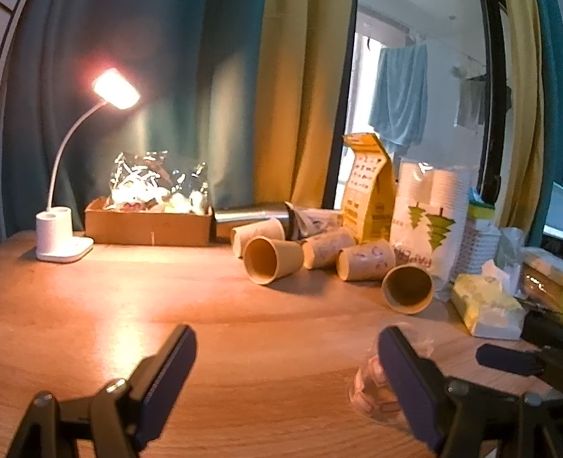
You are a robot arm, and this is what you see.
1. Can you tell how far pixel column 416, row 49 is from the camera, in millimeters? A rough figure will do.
Around 1352 mm.
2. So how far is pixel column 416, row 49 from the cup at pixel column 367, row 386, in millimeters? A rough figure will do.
Around 1858 mm.
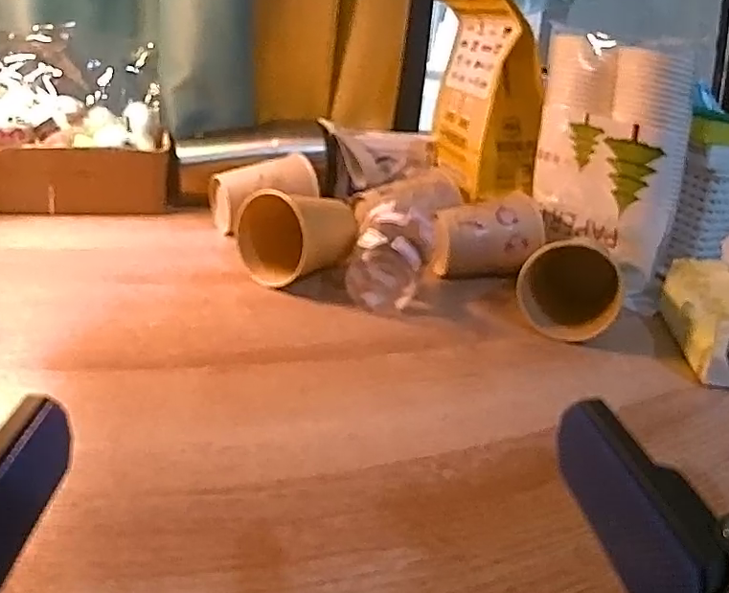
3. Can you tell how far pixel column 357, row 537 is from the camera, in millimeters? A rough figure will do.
Around 228 mm.
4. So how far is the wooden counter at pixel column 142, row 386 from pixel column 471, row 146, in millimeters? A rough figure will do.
Around 402 mm.
